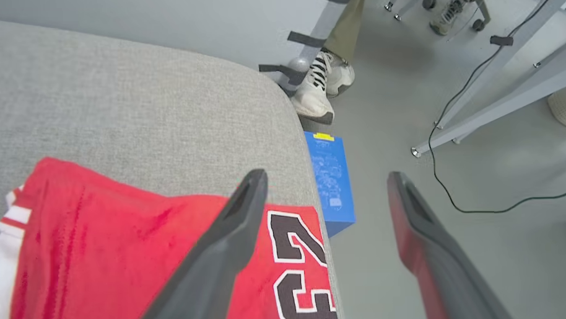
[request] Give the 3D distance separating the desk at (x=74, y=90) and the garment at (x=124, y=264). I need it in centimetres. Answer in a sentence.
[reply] The segment joining the desk at (x=74, y=90) and the garment at (x=124, y=264) has a length of 16.2 centimetres.
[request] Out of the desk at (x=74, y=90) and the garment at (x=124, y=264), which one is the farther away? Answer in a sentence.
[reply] Between the desk at (x=74, y=90) and the garment at (x=124, y=264), the one lying at greater depth is the desk.
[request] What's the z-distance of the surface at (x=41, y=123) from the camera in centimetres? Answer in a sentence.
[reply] The camera is separated from the surface at (x=41, y=123) by 23.7 centimetres.
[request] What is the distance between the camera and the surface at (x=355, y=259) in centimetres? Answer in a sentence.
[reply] The surface at (x=355, y=259) appears at a camera distance of 76.0 centimetres.
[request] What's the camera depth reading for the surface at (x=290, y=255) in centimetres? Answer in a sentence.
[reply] The estimated depth of the surface at (x=290, y=255) from the camera is 24.8 centimetres.
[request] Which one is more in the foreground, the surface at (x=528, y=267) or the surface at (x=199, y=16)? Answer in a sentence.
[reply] Comparing the surface at (x=528, y=267) and the surface at (x=199, y=16), the smaller distance from the camera belongs to the surface at (x=199, y=16).
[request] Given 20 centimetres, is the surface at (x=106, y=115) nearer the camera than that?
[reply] no
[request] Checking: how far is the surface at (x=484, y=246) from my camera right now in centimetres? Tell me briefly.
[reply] The scene depth at the surface at (x=484, y=246) is 97.7 centimetres.
